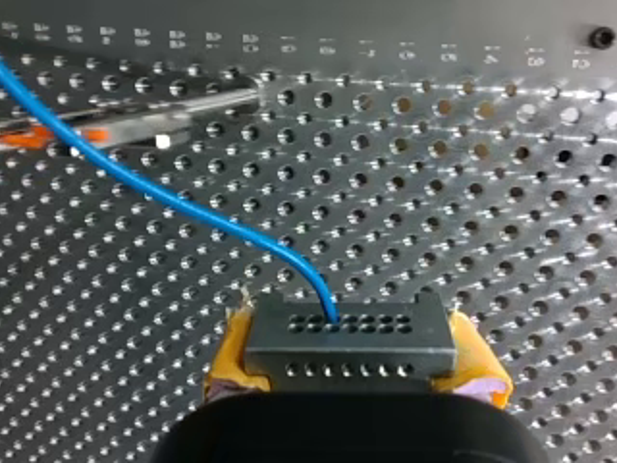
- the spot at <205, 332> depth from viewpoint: 0.361 metres
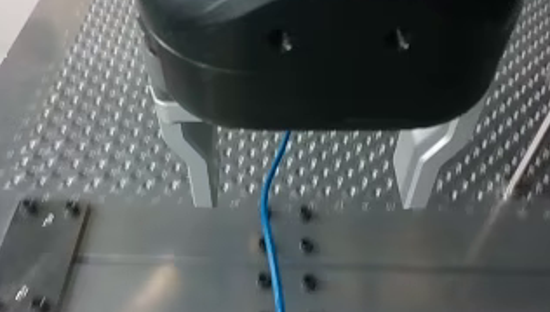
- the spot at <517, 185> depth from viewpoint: 0.421 metres
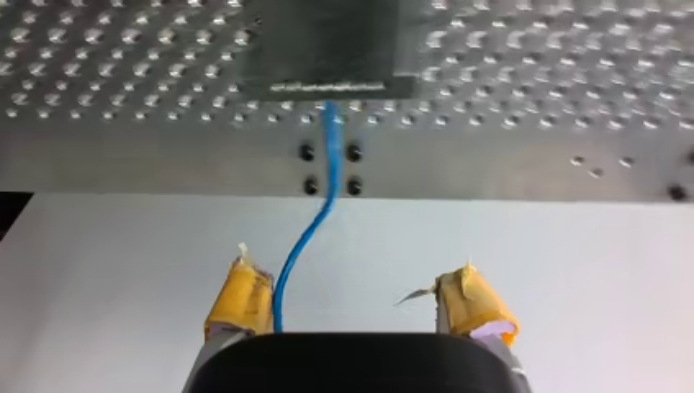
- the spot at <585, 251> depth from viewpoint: 0.748 metres
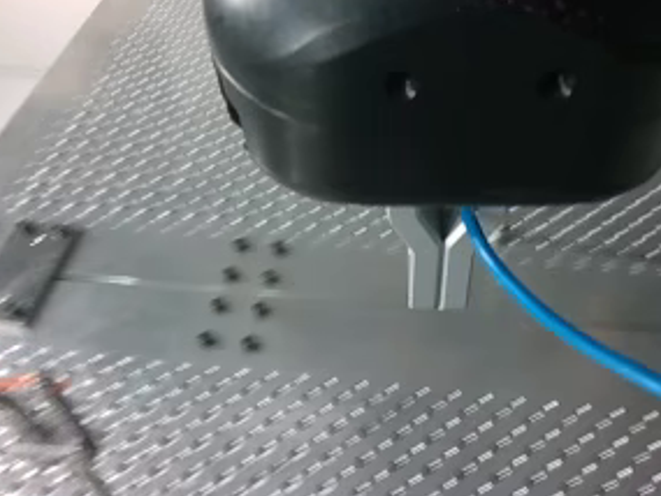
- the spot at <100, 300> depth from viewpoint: 0.523 metres
